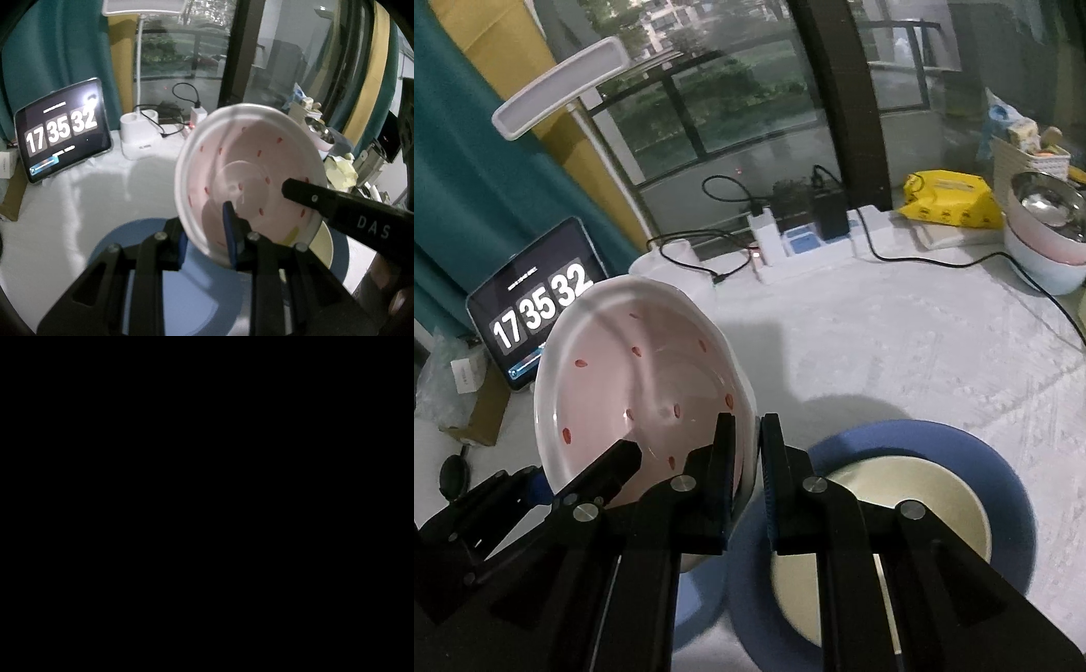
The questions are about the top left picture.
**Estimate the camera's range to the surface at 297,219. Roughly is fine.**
Around 12 cm

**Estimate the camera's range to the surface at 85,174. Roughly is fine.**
Around 27 cm

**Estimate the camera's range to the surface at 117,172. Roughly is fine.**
Around 29 cm

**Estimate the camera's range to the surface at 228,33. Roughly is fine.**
Around 40 cm

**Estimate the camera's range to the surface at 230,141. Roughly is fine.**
Around 13 cm

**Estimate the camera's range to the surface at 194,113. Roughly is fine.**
Around 36 cm

